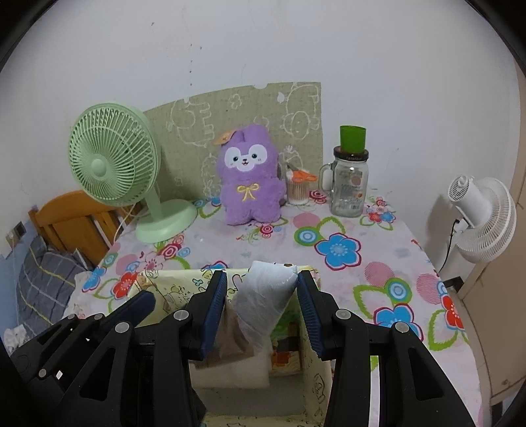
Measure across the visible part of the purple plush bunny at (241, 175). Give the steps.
True size ≈ 11.8 cm
Endpoints: (221, 178), (276, 171)
Apparent size = √((276 - 221)² + (178 - 171)²) = 55 px
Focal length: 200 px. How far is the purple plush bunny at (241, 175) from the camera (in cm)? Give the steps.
Distance = focal length · true size / apparent size = 200 · 11.8 / 55 = 42.9 cm
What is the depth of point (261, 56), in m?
0.337
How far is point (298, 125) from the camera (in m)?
0.434
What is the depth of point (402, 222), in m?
0.365
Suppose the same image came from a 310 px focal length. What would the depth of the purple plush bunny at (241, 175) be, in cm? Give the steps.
Distance = focal length · true size / apparent size = 310 · 11.8 / 55 = 66.5 cm
